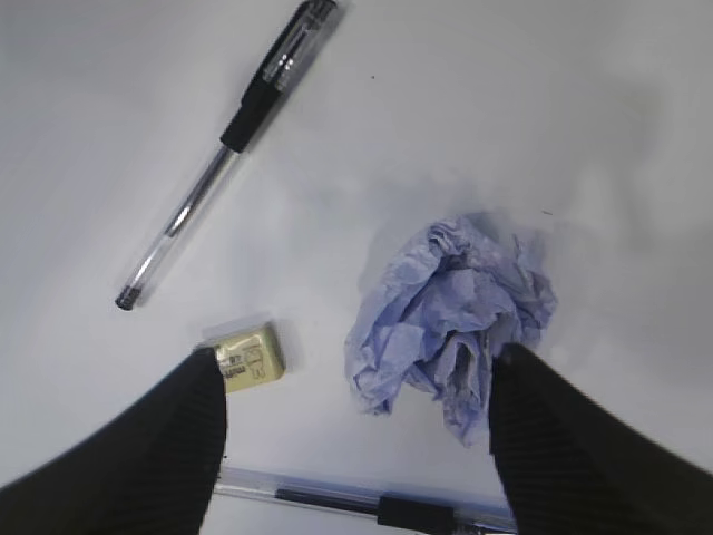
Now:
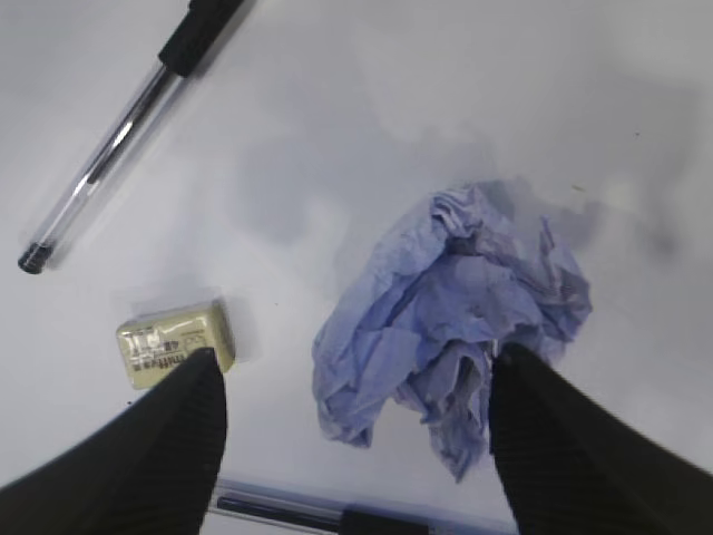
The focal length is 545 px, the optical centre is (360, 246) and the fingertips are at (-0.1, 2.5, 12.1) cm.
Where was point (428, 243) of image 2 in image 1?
[427, 260]
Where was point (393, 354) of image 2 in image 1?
[404, 342]
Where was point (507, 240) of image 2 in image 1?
[489, 254]
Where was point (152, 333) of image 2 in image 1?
[219, 350]
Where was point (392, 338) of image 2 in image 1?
[402, 330]
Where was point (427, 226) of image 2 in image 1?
[425, 247]
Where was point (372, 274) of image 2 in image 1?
[385, 284]
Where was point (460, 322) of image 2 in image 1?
[456, 318]
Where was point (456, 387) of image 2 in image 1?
[456, 367]
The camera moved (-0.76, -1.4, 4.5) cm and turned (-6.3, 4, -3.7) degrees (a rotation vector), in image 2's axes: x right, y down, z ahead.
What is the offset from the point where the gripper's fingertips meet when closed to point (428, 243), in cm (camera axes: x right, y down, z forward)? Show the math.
Match in image 1: (427, 260)
Lens distortion: small
Without the rotation = (427, 260) rotated by (6.3, -4, 3.7) degrees = (390, 203)
Shift in y = 203 - 243 = -40 px
Pixels from centre = 203 - 246 = -43 px
Depth = (focal length * move down - pixels from centre * move ahead) / shift = (545 * (-1.4) - (-43) * 4.5) / (-40) = (-763 - (-193.5)) / (-40) = -569.5 / (-40) = 14.2 cm
Right of the camera = (x - centre x) * depth / focal length = (428 - 360) * 14.2 / 545 = 1.8 cm
Down from the camera = (y - centre y) * depth / focal length = (243 - 246) * 14.2 / 545 = -0.1 cm
Offset = (right, down, depth) - fingertips = (1.8, -0.1, 14.2) - (-0.1, 2.5, 12.1) = (1.9, -2.6, 2.1) cm
Is that point where the fingertips would close? no
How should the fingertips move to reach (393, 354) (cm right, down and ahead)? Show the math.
Match in image 1: (404, 342)
Lens distortion: small
Without the rotation = (404, 342) rotated by (6.3, -4, 3.7) degrees = (361, 282)
Shift in y = 282 - 354 = -72 px
Pixels from centre = 282 - 246 = 36 px
Depth = (focal length * move down - pixels from centre * move ahead) / shift = (545 * (-1.4) - 36 * 4.5) / (-72) = (-763 - 162) / (-72) = -925 / (-72) = 12.8 cm
Right of the camera = (x - centre x) * depth / focal length = (393 - 360) * 12.8 / 545 = 0.8 cm
Down from the camera = (y - centre y) * depth / focal length = (354 - 246) * 12.8 / 545 = 2.5 cm
Offset = (right, down, depth) - fingertips = (0.8, 2.5, 12.8) - (-0.1, 2.5, 12.1) = (0.9, 0.0, 0.7) cm
Is that point where the fingertips would close? maybe
